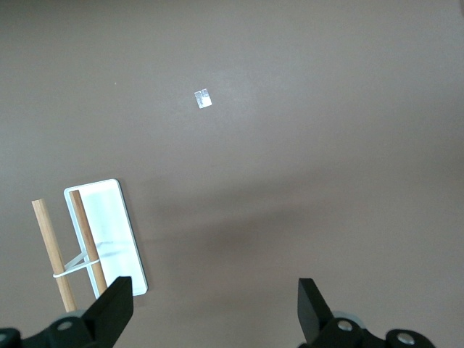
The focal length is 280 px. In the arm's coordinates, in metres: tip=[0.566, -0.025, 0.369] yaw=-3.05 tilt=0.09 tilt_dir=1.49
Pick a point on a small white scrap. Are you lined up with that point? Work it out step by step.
Small white scrap: at (203, 98)
Where the gripper would land: (231, 175)
Error right in the image ≈ -0.048 m
Error up in the image ≈ 0.141 m
Image right, in the arm's axes = (cos(yaw), sin(yaw)) = (cos(-3.05), sin(-3.05)) = (-0.996, -0.091)
Image up, in the arm's axes = (-sin(yaw), cos(yaw)) = (0.091, -0.996)
Move = error right × image right + error up × image up = -0.048 × (-0.996, -0.091) + 0.141 × (0.091, -0.996) = (0.061, -0.136) m
Goal = tip + move = (0.566, -0.025) + (0.061, -0.136) = (0.627, -0.161) m
Length of the move = √(0.061² + (-0.136)²) = 0.149 m
Lined up (within 0.02 m)? 0.149 ≥ 0.02, so no
